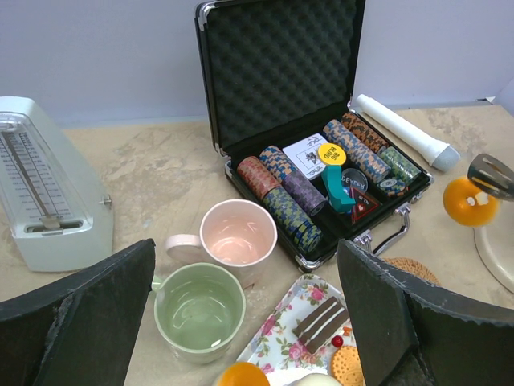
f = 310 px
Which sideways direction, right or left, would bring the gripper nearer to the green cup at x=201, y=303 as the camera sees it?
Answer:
Left.
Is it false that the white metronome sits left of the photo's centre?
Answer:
No.
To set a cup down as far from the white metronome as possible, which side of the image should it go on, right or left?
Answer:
Right.
